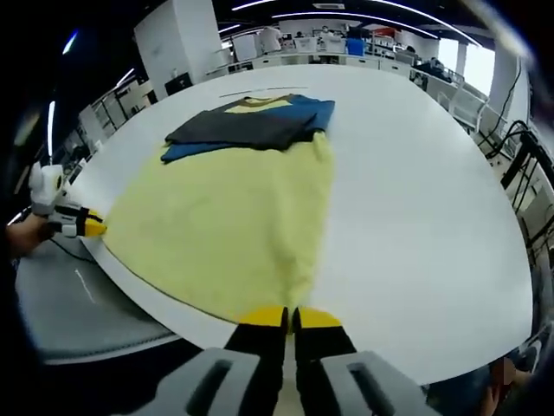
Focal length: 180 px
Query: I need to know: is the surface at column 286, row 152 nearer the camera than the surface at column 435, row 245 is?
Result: No
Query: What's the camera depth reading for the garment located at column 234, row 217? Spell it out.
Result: Seventeen centimetres
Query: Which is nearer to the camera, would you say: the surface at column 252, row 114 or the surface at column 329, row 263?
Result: The surface at column 329, row 263
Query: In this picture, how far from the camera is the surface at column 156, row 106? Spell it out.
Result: Eighty-six centimetres
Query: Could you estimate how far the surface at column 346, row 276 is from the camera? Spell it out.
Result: Twelve centimetres
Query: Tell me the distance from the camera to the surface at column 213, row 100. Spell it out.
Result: Forty-six centimetres
